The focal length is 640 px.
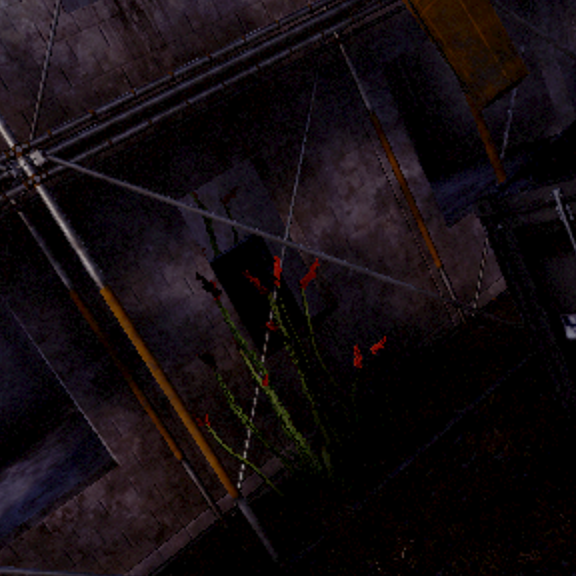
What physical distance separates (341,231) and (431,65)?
37.0 feet

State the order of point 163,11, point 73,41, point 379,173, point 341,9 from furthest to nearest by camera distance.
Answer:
point 379,173, point 163,11, point 73,41, point 341,9

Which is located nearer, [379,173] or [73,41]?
[73,41]

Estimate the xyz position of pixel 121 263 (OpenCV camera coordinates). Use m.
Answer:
(-1.71, -0.22, 6.59)

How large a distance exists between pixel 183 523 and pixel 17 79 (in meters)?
4.76

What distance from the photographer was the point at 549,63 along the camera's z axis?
31.6ft

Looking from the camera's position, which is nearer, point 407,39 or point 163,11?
point 163,11

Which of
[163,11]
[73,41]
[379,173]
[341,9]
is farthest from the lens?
[379,173]

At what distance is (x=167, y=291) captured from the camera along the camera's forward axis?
680 cm

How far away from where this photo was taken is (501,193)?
183 inches

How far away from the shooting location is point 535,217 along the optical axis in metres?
4.37

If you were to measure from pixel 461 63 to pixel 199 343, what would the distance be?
3909 millimetres

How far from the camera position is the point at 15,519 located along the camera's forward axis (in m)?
9.59

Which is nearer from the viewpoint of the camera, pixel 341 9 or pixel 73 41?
pixel 341 9

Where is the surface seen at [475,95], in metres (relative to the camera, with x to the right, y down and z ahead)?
(1.25, -1.26, 4.44)

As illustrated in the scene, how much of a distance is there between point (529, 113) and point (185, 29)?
11.2 meters

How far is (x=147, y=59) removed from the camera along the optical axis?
6.78 meters

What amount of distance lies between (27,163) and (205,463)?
380 cm

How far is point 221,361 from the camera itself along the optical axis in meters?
7.05

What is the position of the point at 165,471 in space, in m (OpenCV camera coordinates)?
(-1.33, 2.00, 6.72)

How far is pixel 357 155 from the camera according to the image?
7.92m

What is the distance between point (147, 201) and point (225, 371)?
199 cm

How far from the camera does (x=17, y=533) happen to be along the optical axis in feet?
20.2
